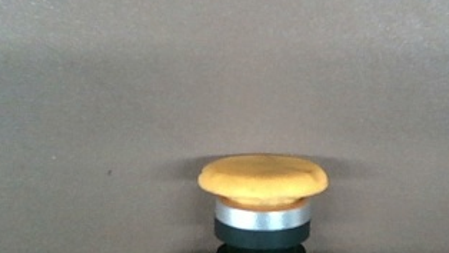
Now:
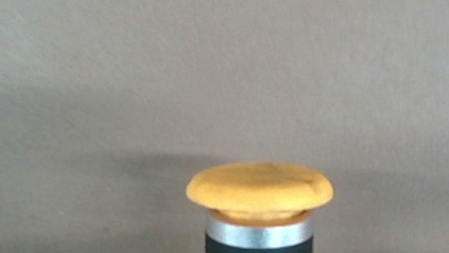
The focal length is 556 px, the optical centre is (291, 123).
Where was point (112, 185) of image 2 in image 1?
[110, 118]
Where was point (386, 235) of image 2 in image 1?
[445, 149]
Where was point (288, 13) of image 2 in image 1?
out of view
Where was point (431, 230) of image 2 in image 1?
out of view
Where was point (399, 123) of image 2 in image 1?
out of view
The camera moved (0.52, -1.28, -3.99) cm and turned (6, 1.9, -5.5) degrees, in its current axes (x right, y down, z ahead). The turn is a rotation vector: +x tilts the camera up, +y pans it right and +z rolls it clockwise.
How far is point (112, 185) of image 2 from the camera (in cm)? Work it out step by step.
Match in image 1: (110, 118)
Lens distortion: small
Corrected for the turn = (110, 118) rotated by (-6, -1.9, 5.5) degrees = (87, 158)
Shift in y = 158 − 185 = -27 px
Pixels from centre = 158 − 123 = 35 px
Depth = (focal length × move down − pixels from centre × move ahead) / shift = (556 × (-1.28) − 35 × (-3.99)) / (-27) = (-711.68 − (-139.65)) / (-27) = -572.03 / (-27) = 21.2 cm
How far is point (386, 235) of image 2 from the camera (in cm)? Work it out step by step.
Match in image 1: (445, 149)
Lens distortion: small
Corrected for the turn = (445, 149) rotated by (-6, -1.9, 5.5) degrees = (421, 221)
Shift in x = 421 − 386 = 35 px
Pixels from centre = 421 − 291 = 130 px
Depth = (focal length × move right − pixels from centre × move ahead) / shift = (556 × 0.52 − 130 × (-3.99)) / 35 = (289.12 − (-518.7)) / 35 = 807.82 / 35 = 23.1 cm
